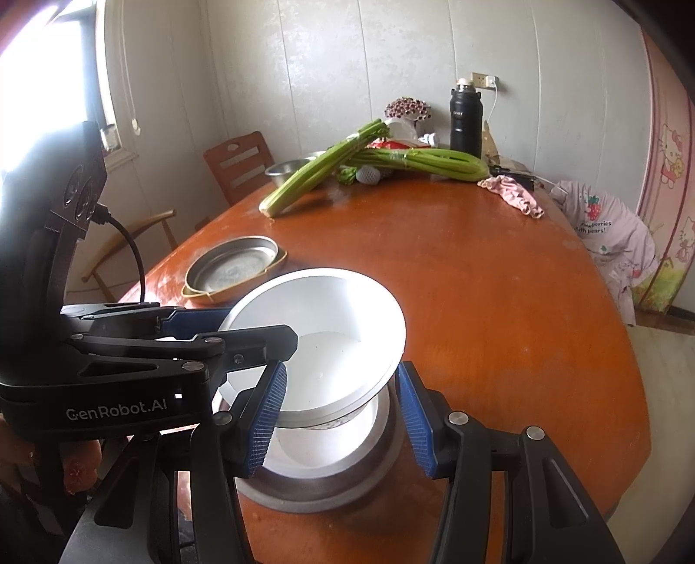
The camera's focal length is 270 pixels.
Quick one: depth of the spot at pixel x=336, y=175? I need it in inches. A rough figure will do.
26
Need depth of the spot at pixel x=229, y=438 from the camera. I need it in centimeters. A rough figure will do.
7
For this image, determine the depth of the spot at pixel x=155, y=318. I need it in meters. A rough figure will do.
0.13
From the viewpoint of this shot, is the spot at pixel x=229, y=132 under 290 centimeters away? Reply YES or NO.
YES
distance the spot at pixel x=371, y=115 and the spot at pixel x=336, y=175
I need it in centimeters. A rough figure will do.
66
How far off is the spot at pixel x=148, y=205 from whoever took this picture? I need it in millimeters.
936
